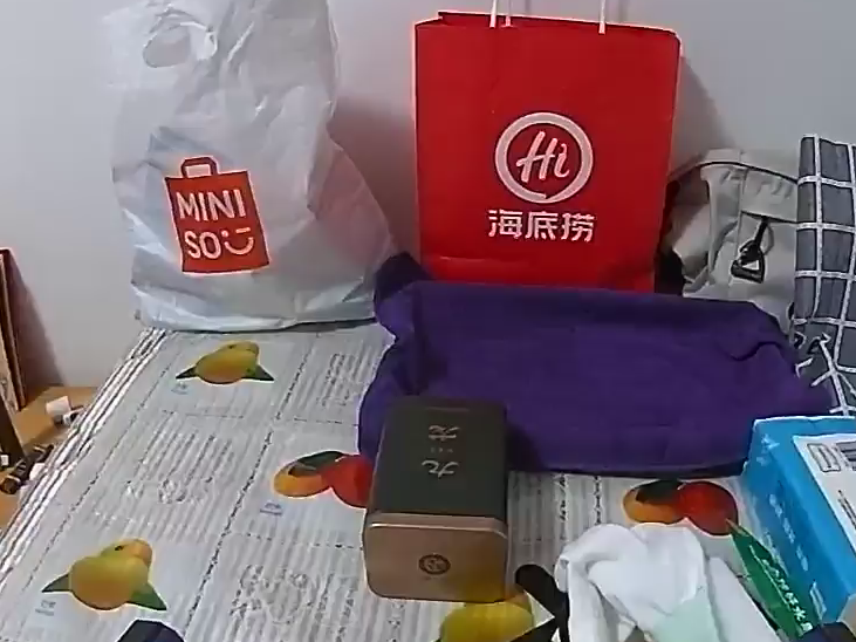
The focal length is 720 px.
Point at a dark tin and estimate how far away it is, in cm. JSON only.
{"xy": [440, 500], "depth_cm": 40.0}
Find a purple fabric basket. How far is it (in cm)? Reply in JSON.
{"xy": [587, 371], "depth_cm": 61.2}
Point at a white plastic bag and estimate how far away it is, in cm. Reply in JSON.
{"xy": [230, 172], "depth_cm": 51.9}
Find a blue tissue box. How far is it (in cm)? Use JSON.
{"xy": [844, 518], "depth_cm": 40.3}
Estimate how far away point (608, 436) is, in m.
0.495
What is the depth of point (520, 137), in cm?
59.3
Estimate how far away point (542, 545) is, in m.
0.461
